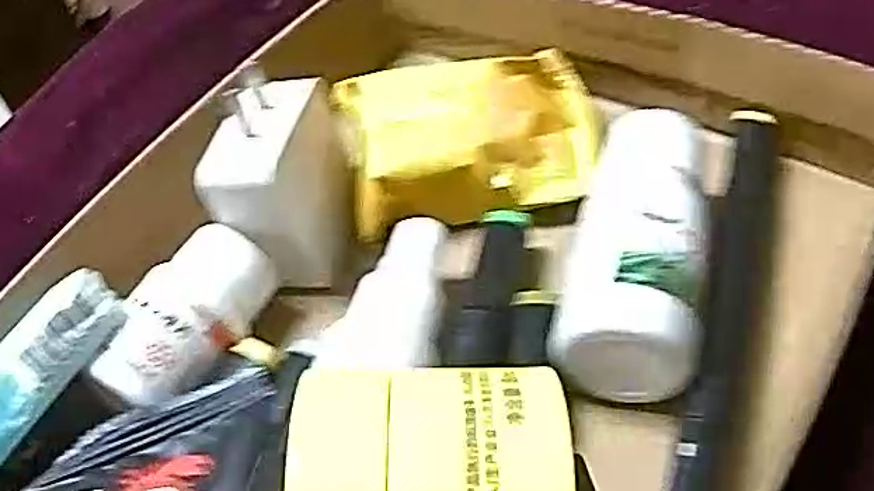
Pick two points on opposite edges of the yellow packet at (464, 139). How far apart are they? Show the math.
Physical size ≈ 8.1 cm
Opposite edges: (348, 158), (605, 117)
Size in the image = √((605 − 348)² + (158 − 117)²) = 260 px
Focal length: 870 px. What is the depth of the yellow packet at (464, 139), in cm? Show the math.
Depth = focal length × physical size / size in the image = 870 × 8.1 / 260 = 27.1 cm
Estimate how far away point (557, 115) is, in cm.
26.0
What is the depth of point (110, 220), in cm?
26.1
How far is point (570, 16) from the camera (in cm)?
27.0
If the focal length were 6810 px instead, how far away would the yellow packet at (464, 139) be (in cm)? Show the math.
Depth = focal length × physical size / size in the image = 6810 × 8.1 / 260 = 212.2 cm
